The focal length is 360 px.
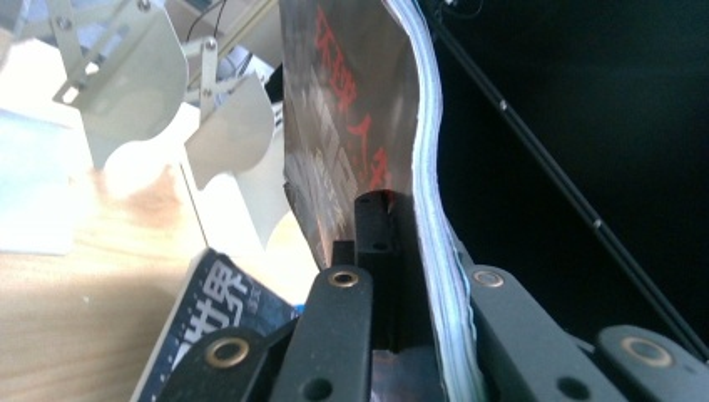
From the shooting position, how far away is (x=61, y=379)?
0.766ft

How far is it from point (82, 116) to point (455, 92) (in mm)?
1233

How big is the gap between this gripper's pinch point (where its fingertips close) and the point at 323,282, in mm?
45

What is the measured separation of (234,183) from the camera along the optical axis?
51.0 centimetres

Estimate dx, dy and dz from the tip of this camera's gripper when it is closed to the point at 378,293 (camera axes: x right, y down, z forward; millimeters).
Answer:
(-4, 13, -32)

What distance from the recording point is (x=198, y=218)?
0.416m

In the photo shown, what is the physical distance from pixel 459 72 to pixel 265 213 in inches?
43.88

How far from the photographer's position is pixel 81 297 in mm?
270

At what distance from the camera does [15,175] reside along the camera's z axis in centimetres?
28.1

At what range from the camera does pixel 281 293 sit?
18.13 inches

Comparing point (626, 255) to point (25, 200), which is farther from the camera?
point (626, 255)

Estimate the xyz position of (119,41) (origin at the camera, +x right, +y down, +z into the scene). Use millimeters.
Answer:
(-199, -135, 304)

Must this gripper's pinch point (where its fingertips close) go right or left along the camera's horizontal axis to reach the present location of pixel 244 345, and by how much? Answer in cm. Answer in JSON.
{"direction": "left", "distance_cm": 2.8}

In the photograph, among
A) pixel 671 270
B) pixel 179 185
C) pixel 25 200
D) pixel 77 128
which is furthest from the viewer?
pixel 671 270

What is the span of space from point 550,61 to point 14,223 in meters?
1.374

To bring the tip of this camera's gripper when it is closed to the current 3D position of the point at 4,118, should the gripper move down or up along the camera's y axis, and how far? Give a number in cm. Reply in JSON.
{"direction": "up", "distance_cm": 7.6}

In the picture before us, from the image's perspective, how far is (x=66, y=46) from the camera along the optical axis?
29.1 centimetres

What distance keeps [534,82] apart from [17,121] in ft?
4.289

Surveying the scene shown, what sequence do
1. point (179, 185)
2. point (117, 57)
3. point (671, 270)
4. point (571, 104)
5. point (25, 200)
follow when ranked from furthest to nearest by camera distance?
point (571, 104)
point (671, 270)
point (179, 185)
point (117, 57)
point (25, 200)

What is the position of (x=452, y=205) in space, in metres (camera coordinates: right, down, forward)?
(0.353, 0.015, 1.324)

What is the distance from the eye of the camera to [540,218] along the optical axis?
3.831ft

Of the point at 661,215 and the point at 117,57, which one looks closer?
the point at 117,57

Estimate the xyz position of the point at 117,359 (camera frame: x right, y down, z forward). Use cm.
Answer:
(-17.6, 11.7, 26.6)

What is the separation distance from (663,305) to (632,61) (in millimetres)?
708

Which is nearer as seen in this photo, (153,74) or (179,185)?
(153,74)

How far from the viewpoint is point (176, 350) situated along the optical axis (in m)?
0.252

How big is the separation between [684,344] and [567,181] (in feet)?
1.692
